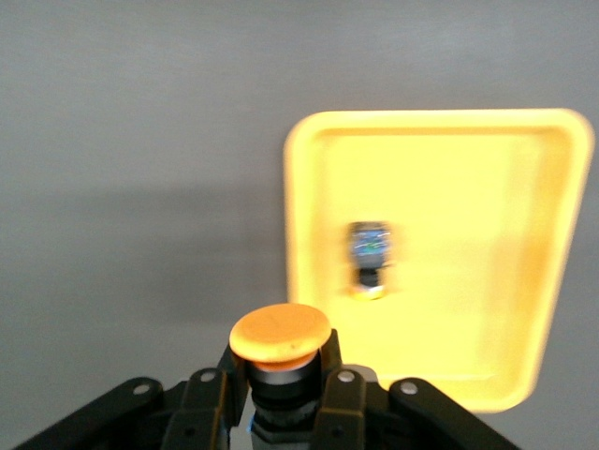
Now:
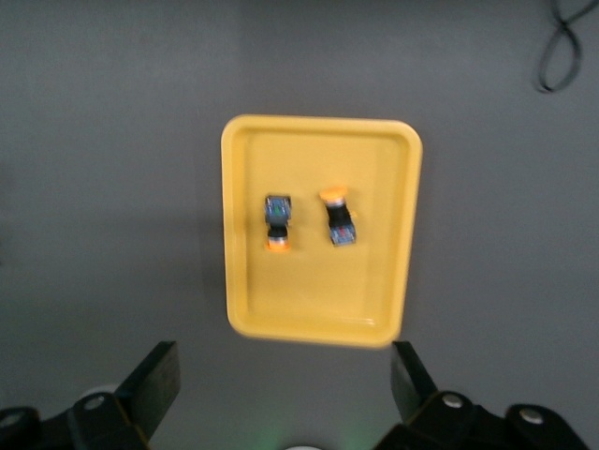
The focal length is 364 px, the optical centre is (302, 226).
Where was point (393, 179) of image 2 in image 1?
[531, 190]
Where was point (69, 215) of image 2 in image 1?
[54, 265]
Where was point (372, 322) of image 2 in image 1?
[486, 377]
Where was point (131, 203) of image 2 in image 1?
[145, 245]
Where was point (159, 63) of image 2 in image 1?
[178, 32]
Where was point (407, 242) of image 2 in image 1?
[556, 278]
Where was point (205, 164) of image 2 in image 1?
[255, 183]
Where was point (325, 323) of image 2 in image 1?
hidden
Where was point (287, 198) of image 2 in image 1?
[383, 228]
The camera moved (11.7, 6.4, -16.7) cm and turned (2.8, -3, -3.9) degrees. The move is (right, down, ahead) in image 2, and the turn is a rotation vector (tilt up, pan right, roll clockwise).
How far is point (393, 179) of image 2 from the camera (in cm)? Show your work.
Same point in image 1: (531, 190)
Lens distortion: small
Corrected for the turn = (531, 190) rotated by (-2.8, 3, 3.9) degrees = (559, 224)
Disparity in x = 559 - 393 = 166 px
Pixels from centre = 559 - 302 = 257 px
Depth = (focal length * move right - pixels from centre * move ahead) / disparity = (364 * 11.7 - 257 * (-16.7)) / 166 = (4258.8 - (-4291.9)) / 166 = 8550.7 / 166 = 51.5 cm
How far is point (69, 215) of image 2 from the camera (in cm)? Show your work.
Same point in image 1: (54, 265)
Lens distortion: small
Corrected for the turn = (54, 265) rotated by (-2.8, 3, 3.9) degrees = (77, 266)
Disparity in y = 266 - 215 = 51 px
Pixels from centre = 266 - 226 = 40 px
Depth = (focal length * move down - pixels from centre * move ahead) / disparity = (364 * 6.4 - 40 * (-16.7)) / 51 = (2329.6 - (-668)) / 51 = 2997.6 / 51 = 58.8 cm
